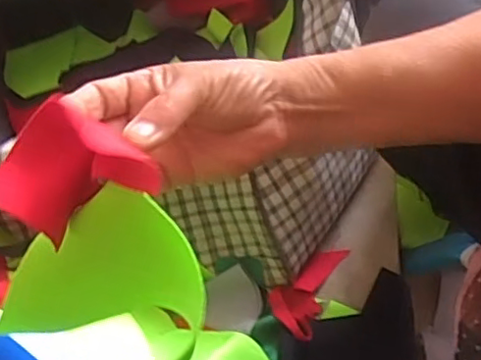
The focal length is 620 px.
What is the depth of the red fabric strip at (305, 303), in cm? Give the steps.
Opposite edges: (342, 249), (298, 338)
Real size ≈ 10.6 cm
Size in the image = √((342 − 298)² + (338 − 249)²) = 99 px
Distance from the camera = focal length × real size ÷ size in the image = 620 × 10.6 ÷ 99 = 66.4 cm
